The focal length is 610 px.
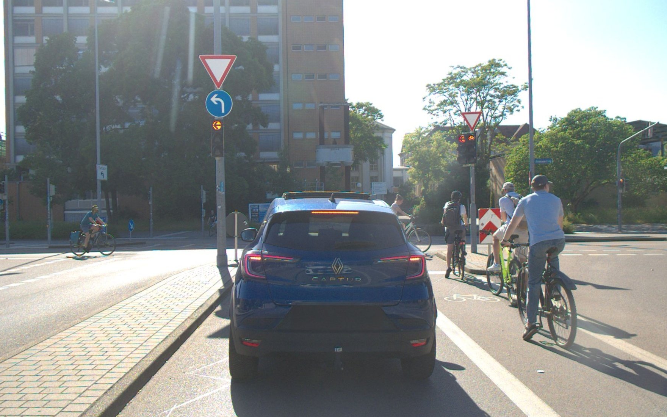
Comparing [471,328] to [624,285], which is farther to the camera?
[624,285]

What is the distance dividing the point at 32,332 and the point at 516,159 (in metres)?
42.8

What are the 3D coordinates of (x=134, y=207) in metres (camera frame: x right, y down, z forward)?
(-21.40, -0.07, 65.75)

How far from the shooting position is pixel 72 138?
4889 cm

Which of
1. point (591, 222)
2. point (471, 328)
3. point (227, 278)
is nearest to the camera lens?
point (471, 328)

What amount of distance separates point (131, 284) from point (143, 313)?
410 centimetres

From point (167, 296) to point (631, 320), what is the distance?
660 centimetres

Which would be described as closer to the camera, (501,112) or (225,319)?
(225,319)

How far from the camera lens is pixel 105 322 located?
739 cm

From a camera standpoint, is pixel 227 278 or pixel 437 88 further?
pixel 437 88

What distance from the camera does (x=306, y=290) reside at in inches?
191

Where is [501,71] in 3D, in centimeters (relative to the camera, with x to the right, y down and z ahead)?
(1885, -1459, 6842)

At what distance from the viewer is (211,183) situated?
5294 centimetres

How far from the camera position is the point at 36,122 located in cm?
5118

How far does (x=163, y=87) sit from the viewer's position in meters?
50.7

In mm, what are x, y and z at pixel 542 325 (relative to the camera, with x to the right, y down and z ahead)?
(2357, 1256, 6933)

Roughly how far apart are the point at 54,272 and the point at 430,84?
58.2 metres

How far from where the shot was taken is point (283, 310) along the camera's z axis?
4.82 m

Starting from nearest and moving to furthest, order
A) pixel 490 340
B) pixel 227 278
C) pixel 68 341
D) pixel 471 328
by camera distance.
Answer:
pixel 68 341
pixel 490 340
pixel 471 328
pixel 227 278

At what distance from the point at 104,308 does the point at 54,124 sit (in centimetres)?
4663

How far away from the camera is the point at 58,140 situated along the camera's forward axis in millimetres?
49685

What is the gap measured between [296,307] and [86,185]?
53.0 metres

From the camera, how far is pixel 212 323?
7.73 metres
